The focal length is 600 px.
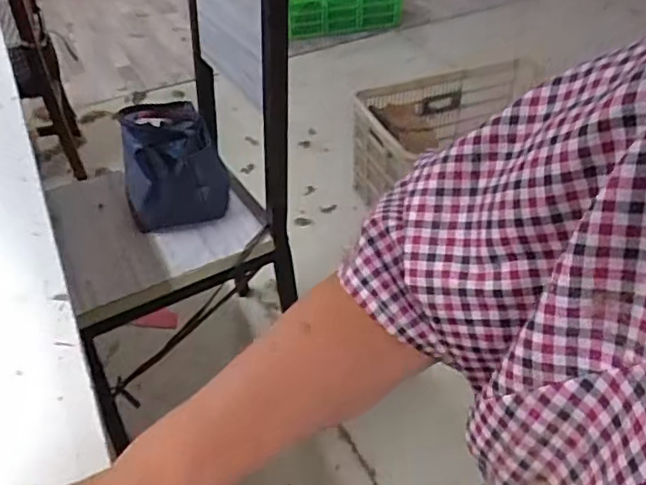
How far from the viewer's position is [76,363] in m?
0.427

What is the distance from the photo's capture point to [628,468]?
23.9 cm

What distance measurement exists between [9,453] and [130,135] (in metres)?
0.693

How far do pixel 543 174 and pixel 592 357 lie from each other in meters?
0.083

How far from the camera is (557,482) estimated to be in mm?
280

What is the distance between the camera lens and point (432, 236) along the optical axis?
1.105ft

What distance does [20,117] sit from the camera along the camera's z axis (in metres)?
0.730

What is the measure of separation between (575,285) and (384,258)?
137 mm

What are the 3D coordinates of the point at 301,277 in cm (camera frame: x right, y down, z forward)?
(-6.1, 9.5, 164.5)

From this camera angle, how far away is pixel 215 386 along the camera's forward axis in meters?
0.337

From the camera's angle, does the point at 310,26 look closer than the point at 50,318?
No

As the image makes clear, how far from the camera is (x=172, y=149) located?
0.984 meters

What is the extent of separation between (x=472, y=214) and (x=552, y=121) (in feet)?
0.207

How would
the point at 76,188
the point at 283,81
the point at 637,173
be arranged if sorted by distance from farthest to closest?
the point at 76,188, the point at 283,81, the point at 637,173

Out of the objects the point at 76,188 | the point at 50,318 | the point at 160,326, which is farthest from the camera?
the point at 160,326

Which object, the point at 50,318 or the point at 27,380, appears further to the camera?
the point at 50,318

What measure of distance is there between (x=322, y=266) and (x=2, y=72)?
39.86 inches

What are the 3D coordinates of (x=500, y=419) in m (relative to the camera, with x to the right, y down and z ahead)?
(0.086, 0.085, 0.295)

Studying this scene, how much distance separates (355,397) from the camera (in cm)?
36.5

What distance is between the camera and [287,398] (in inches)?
13.30

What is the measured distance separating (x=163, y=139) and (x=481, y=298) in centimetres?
78.0

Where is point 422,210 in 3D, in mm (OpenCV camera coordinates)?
(56, -18, 341)

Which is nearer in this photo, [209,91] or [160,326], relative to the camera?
[209,91]
